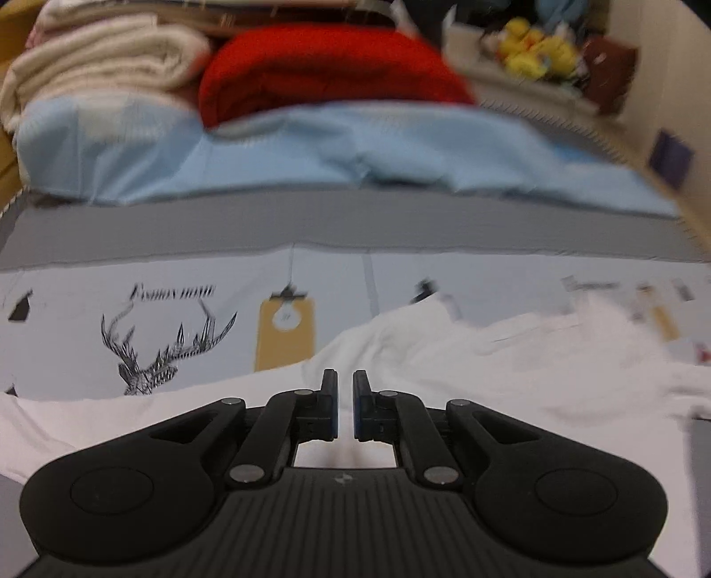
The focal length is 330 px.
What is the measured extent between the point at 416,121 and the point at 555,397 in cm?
49.5

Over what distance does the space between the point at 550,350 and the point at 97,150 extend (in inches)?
31.32

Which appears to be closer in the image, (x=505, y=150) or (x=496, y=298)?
(x=496, y=298)

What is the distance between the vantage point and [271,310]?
37.0cm

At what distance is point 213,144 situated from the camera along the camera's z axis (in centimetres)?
55.9

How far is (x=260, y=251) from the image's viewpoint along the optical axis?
17.17 inches

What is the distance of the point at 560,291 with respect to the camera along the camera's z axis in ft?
1.329

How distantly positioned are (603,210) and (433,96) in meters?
0.464

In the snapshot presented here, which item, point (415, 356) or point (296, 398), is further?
point (415, 356)

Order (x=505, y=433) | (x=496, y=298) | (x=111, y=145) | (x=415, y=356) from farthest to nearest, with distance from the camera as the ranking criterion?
1. (x=111, y=145)
2. (x=496, y=298)
3. (x=415, y=356)
4. (x=505, y=433)

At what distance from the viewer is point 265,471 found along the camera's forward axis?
61mm

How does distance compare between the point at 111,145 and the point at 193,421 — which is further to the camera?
the point at 111,145

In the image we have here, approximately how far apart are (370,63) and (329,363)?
490 millimetres

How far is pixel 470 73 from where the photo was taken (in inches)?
35.48

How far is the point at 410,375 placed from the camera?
0.323 meters

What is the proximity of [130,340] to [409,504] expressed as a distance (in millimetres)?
385

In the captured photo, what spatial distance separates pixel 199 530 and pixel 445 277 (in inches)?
16.11

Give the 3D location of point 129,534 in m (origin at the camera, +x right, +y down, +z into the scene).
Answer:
(-0.037, 0.040, 0.036)

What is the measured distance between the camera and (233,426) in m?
0.083

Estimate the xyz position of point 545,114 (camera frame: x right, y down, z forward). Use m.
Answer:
(0.781, -0.726, 0.982)

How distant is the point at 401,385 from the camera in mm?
315

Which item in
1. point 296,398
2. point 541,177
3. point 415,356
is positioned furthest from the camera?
point 541,177

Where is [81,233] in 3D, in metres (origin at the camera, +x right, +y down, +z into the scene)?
(-0.495, -0.122, 0.464)
